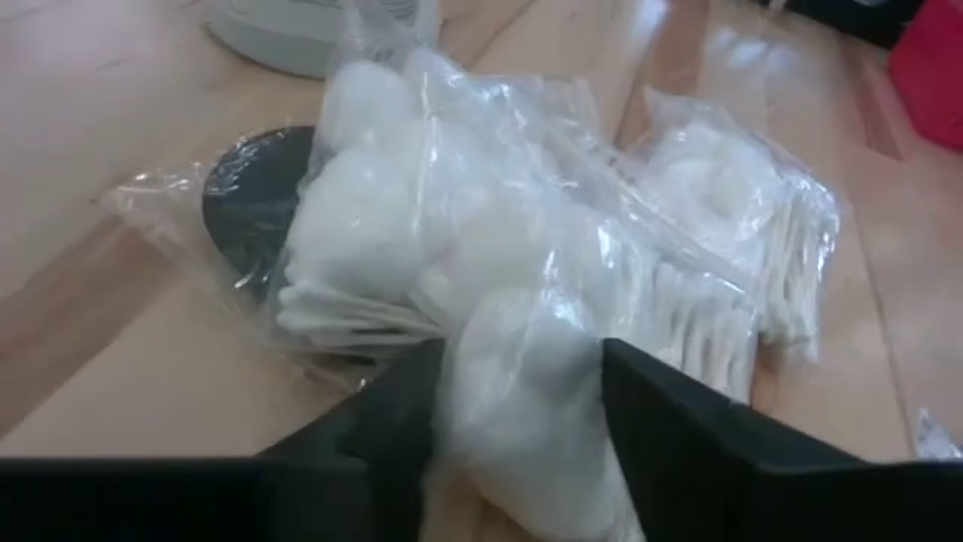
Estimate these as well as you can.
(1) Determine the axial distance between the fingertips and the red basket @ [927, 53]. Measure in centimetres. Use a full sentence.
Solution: The forward offset of the red basket @ [927, 53] from the gripper's fingertips along the tool axis is 27.9 cm.
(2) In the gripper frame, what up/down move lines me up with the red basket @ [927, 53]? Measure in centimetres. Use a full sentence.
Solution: The up/down move of the end effector in its own frame that lines it up with the red basket @ [927, 53] is 8.6 cm up.
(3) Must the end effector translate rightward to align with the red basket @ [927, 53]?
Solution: yes
